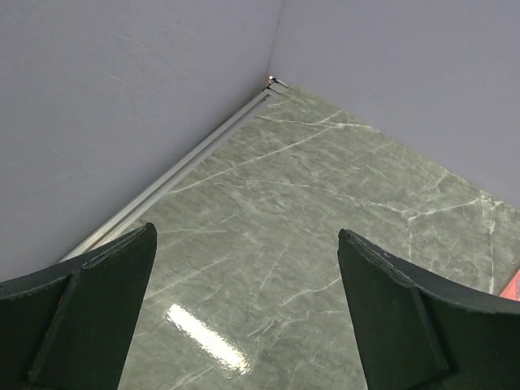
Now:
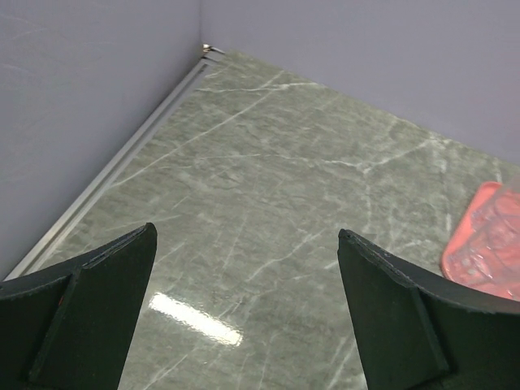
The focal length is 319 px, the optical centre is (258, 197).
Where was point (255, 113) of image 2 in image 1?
[309, 146]
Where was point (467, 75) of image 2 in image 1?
out of view
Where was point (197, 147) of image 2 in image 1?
[251, 170]
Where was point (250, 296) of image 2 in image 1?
[281, 321]
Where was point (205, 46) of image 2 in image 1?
[270, 78]
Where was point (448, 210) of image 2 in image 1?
[492, 273]
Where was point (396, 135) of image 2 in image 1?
[446, 188]
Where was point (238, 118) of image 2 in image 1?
[293, 148]
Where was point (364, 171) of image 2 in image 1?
[409, 219]
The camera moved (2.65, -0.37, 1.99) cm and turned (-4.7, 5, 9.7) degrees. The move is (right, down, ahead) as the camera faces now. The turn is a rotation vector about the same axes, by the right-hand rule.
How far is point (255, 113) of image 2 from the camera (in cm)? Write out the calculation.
In image 1: (309, 146)
Lens distortion: small
Corrected for the turn = (309, 146) rotated by (4.7, -5, -9.7) degrees = (270, 114)
Parallax in x = 270 - 255 = 15 px
Pixels from centre = 270 - 258 = 12 px
Depth = (focal length × move right - pixels from centre × move ahead) / parallax = (319 × 2.65 - 12 × 1.99) / 15 = (845.35 - 23.88) / 15 = 821.47 / 15 = 54.8 cm
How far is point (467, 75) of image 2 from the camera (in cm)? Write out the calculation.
In image 1: out of view, so can't triangulate
Depth by eye ≈ 48.8 cm
